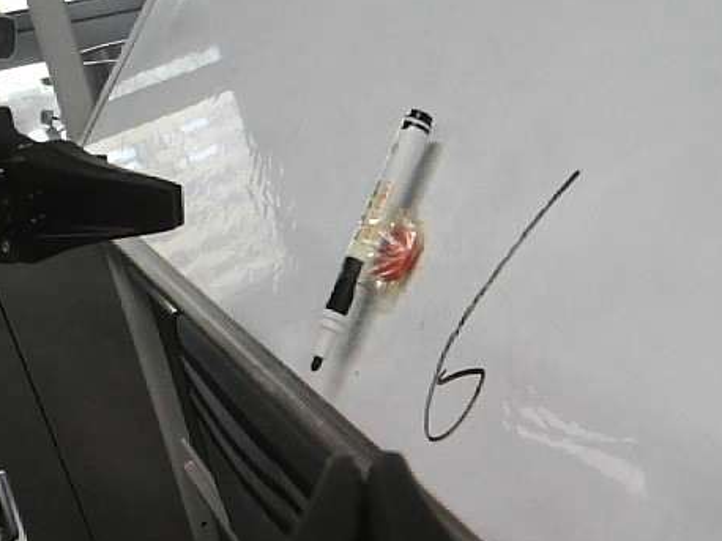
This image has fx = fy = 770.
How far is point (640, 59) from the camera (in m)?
0.310
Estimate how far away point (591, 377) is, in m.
0.281
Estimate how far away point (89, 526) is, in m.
1.209
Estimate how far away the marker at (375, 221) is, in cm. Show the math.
True size: about 13.5 cm
Endpoints: (312, 367), (423, 113)
Size in the image = sqrt((423 - 312)^2 + (367 - 113)^2) = 277 px
Depth = focal length * true size / size in the image = 770 * 13.5 / 277 = 37.5 cm
